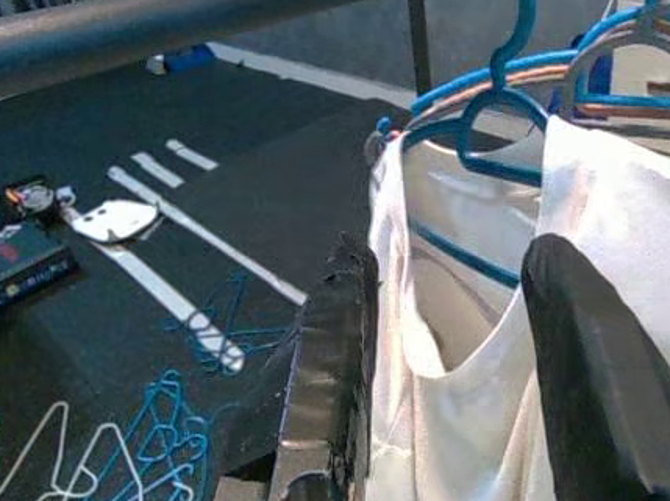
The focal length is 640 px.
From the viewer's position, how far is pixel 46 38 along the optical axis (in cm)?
17.2

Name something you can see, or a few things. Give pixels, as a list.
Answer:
- blue hanger (494,66)

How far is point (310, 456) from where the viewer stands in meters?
0.065

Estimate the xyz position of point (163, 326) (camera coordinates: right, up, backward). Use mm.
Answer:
(-372, -164, -1417)

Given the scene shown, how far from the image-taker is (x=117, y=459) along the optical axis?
1.158 m

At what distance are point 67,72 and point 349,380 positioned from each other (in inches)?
5.82

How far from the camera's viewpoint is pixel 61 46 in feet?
0.572

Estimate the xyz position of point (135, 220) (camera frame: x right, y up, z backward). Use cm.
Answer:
(-53.6, 8.3, -173.6)

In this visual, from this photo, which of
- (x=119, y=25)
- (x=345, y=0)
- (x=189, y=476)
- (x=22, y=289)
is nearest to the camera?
(x=119, y=25)

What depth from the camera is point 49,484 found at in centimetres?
113.9

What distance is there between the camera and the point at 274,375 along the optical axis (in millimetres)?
76

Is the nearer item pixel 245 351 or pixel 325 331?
pixel 325 331

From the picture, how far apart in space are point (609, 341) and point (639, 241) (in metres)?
0.084

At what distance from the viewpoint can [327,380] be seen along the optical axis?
0.235 ft

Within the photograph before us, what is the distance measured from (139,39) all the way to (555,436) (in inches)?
6.40

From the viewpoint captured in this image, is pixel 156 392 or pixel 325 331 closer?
pixel 325 331

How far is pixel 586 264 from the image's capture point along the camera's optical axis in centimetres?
8.9

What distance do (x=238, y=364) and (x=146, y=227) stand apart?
60.8 cm
